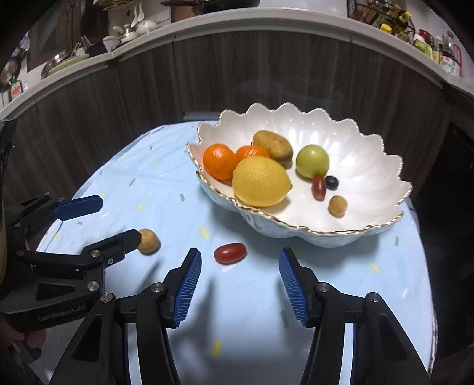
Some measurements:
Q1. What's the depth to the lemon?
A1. 6.9 in

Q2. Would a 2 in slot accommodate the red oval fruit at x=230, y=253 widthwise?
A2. yes

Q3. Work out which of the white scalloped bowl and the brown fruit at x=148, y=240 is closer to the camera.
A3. the brown fruit

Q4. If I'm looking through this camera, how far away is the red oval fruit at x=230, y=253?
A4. 6.4 in

